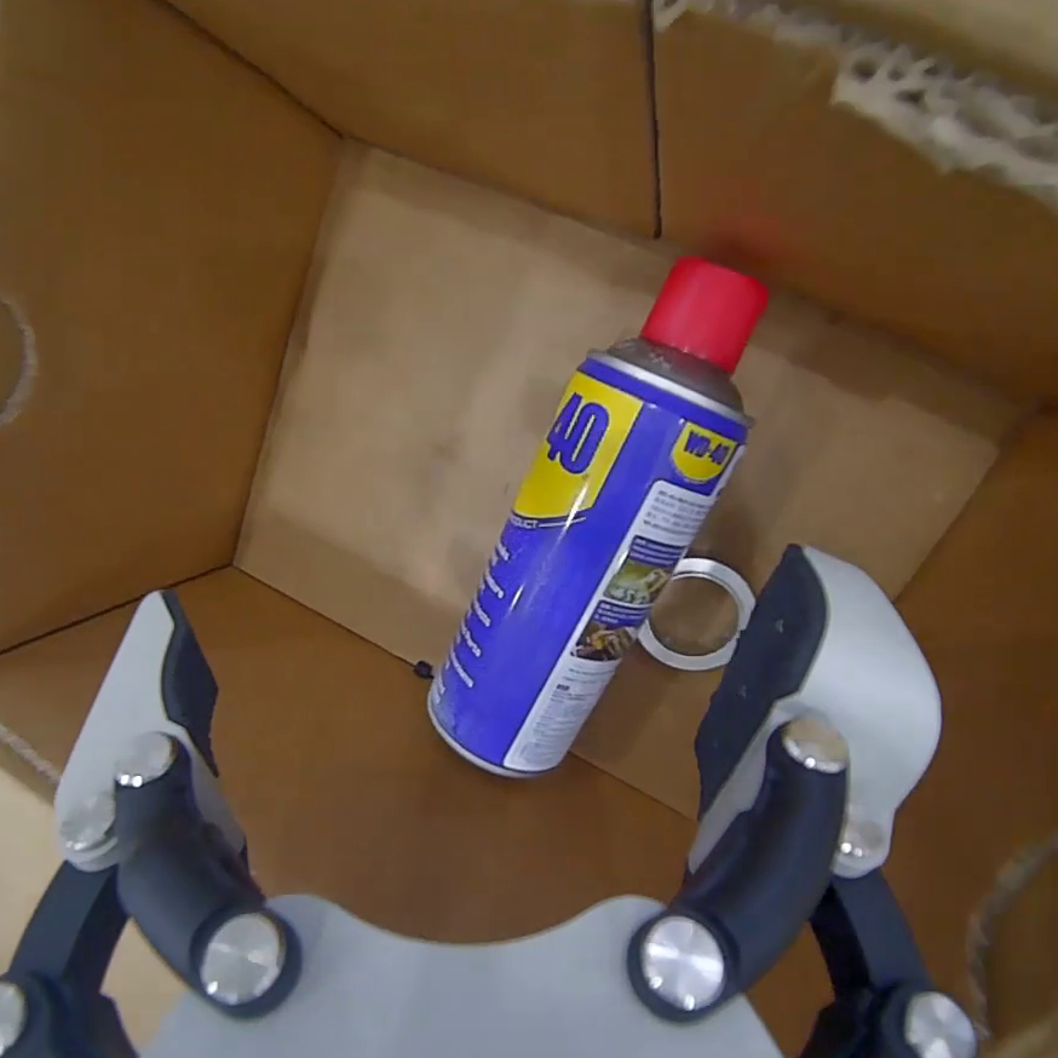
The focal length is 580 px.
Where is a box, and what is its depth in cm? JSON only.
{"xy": [131, 310], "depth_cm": 19.1}
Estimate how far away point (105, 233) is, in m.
0.169
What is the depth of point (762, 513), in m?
0.228
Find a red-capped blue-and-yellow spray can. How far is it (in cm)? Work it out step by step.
Position in the image: (568, 552)
Edges: (472, 764), (733, 271)
Apparent size = √((733 − 472)² + (764 − 271)²) = 558 px
Physical size ≈ 19.0 cm
Distance from the camera = focal length × physical size ÷ apparent size = 580 × 19.0 ÷ 558 = 19.7 cm
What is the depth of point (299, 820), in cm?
19.8
